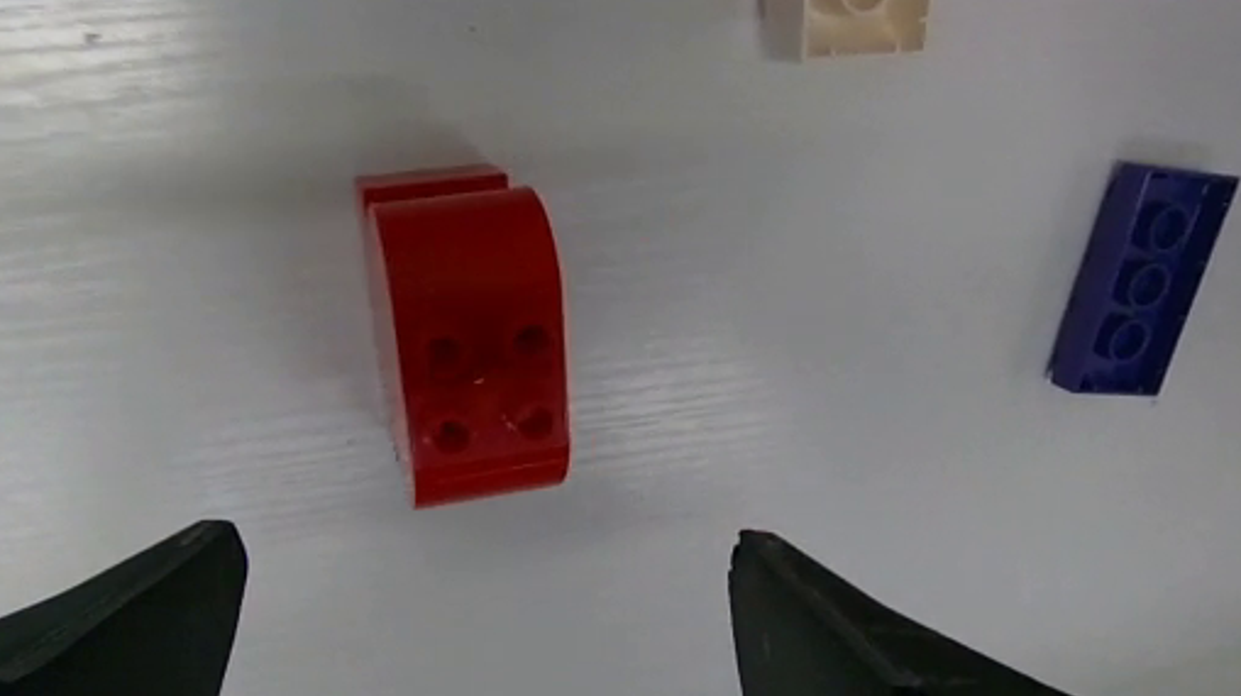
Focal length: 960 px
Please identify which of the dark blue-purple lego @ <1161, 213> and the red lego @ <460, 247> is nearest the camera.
the red lego
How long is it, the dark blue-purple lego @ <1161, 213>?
about 6.3 centimeters
